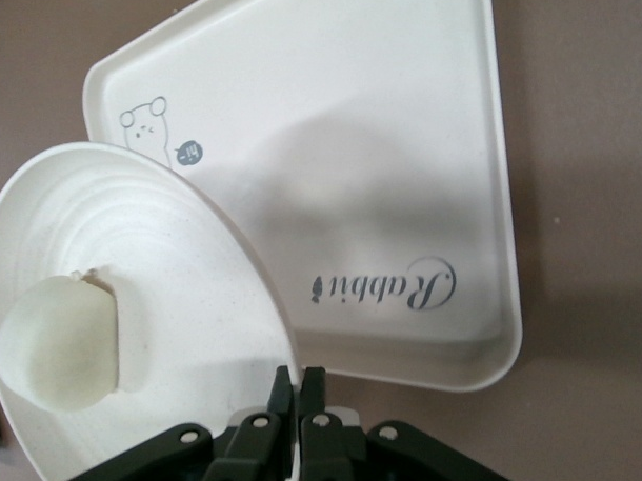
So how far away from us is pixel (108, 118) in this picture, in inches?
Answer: It's about 12.9 inches away.
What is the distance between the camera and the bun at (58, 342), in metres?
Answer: Close to 0.180 metres.
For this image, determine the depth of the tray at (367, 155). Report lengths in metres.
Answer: It's about 0.209 metres away.
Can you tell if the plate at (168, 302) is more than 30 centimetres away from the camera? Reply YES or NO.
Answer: NO.
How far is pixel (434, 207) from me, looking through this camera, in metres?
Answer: The camera is 0.195 metres from pixel (434, 207).
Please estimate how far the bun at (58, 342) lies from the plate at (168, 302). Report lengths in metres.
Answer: Best guess: 0.050 metres.
